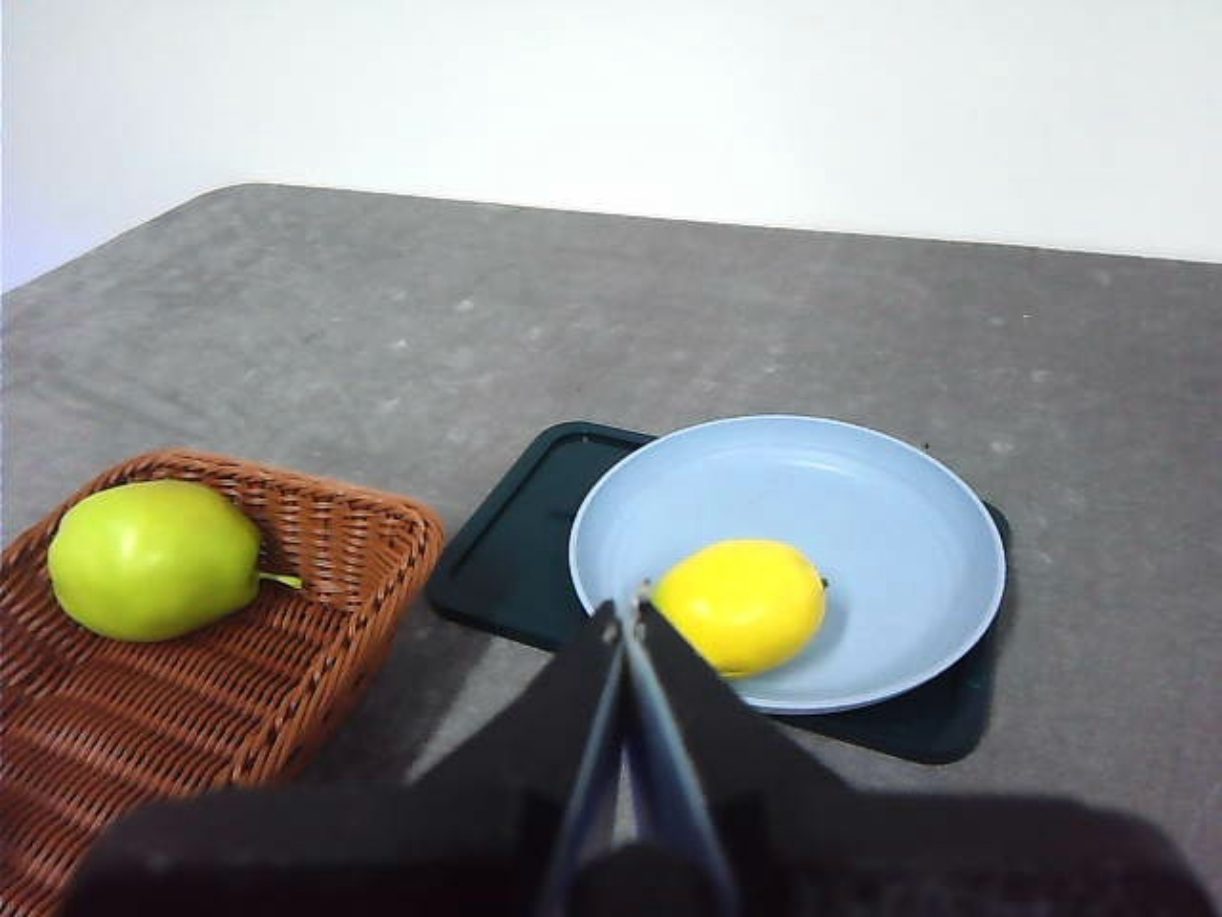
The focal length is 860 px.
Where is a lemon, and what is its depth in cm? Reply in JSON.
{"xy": [741, 604], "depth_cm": 34.0}
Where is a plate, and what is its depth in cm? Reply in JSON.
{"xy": [898, 516], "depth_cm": 43.1}
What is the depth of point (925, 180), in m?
0.688
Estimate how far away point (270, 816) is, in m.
0.055
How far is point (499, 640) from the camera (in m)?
0.407
